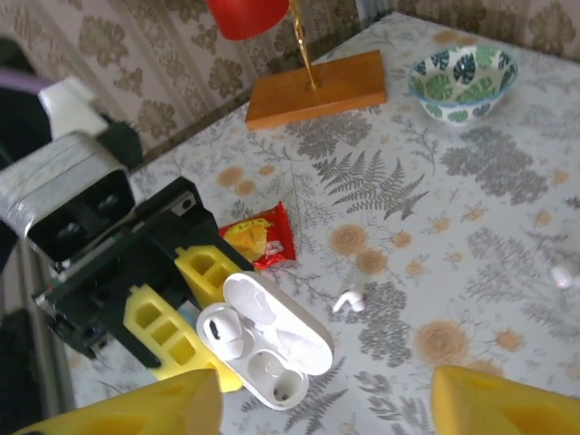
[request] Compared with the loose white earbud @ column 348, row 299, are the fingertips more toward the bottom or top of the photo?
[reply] bottom
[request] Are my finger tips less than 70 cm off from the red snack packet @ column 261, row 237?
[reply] yes
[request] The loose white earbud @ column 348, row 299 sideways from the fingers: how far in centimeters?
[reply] 2.5 to the right
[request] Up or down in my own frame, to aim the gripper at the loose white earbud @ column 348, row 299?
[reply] down
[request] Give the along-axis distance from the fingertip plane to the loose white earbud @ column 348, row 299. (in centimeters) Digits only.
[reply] 23.8
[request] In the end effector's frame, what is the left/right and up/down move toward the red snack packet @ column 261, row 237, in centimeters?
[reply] 6.6 to the left / 11.0 down
